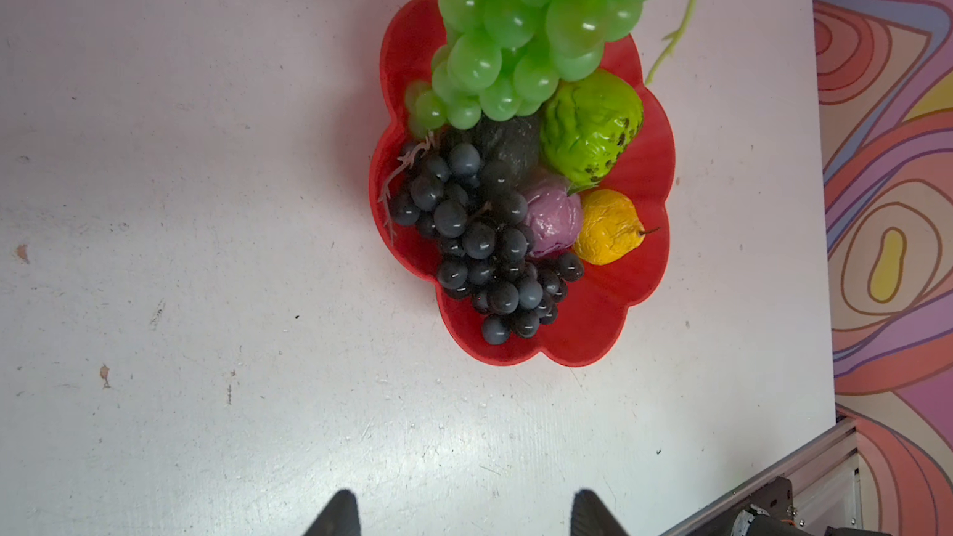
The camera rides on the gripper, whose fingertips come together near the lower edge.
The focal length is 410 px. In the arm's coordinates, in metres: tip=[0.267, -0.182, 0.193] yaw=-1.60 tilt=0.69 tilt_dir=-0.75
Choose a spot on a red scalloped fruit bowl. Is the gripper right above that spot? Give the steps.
Red scalloped fruit bowl: pixel (592, 329)
Going straight down, the gripper lands at: (316, 381)
Offset right in the picture ≈ 0.188 m
Offset up in the picture ≈ 0.026 m
Picture right, in the arm's axes = (cos(yaw), sin(yaw)) = (cos(-1.60), sin(-1.60)) = (-0.029, -1.000)
Picture up, in the arm's axes = (-sin(yaw), cos(yaw)) = (1.000, -0.029)
Move = offset right × picture right + offset up × picture up = 0.188 × (-0.029, -1.000) + 0.026 × (1.000, -0.029) = (0.021, -0.189) m
Goal = tip + move = (0.267, -0.182) + (0.021, -0.189) = (0.288, -0.371) m
Length of the move = √(0.021² + (-0.189)²) = 0.190 m
Lined up (within 0.02 m)? 0.190 ≥ 0.02, so no
